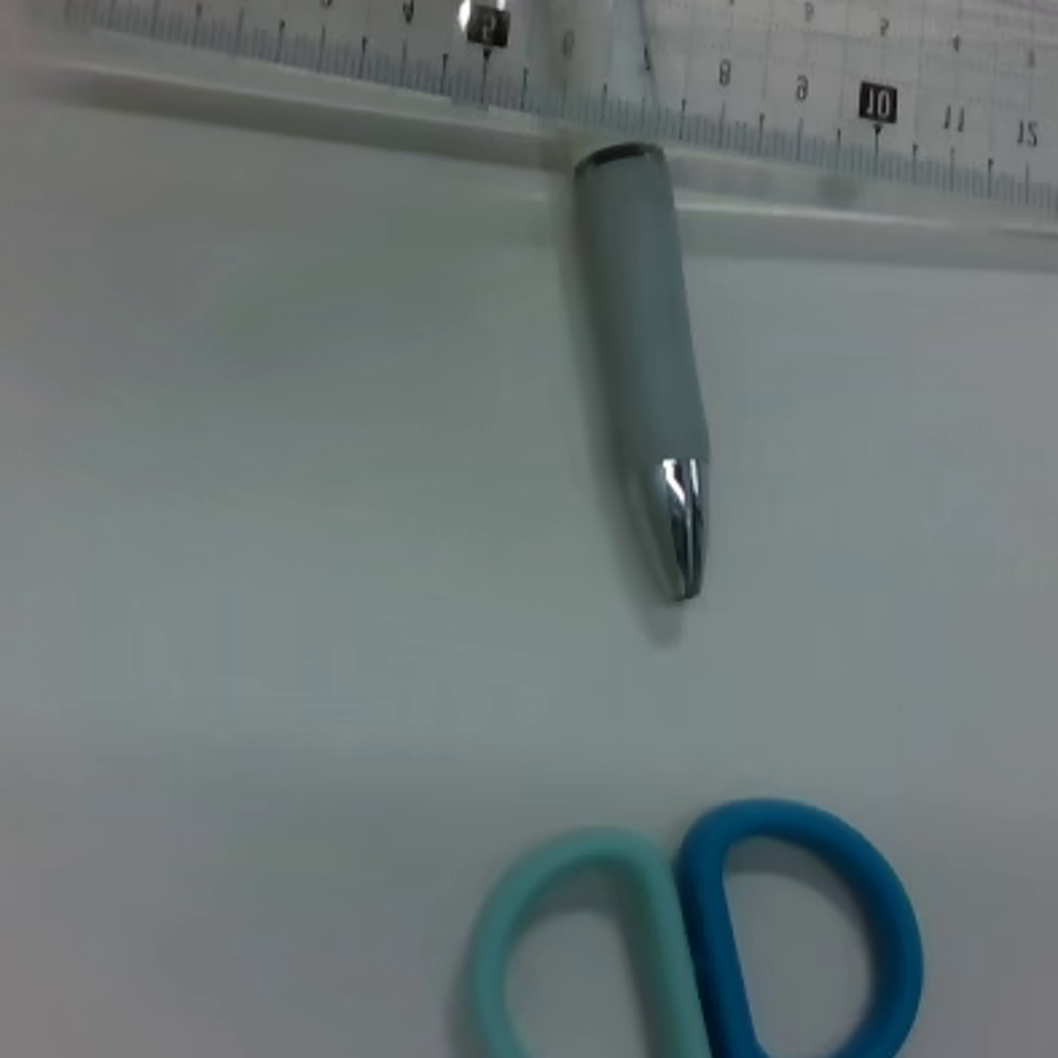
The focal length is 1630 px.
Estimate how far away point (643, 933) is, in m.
0.196
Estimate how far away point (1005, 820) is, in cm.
20.1
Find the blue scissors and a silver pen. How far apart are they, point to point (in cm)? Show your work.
Blue scissors: at (702, 992), depth ≈ 19.2 cm
Silver pen: at (635, 337), depth ≈ 20.4 cm
Gap in the image plane ≈ 7.8 cm
Depth gap = 20.4 - 19.2 = 1.2 cm
Distance = sqrt(gap in the image plane^2 + depth gap^2) = sqrt(7.8^2 + 1.2^2) = 7.9 cm
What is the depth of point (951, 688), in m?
0.204
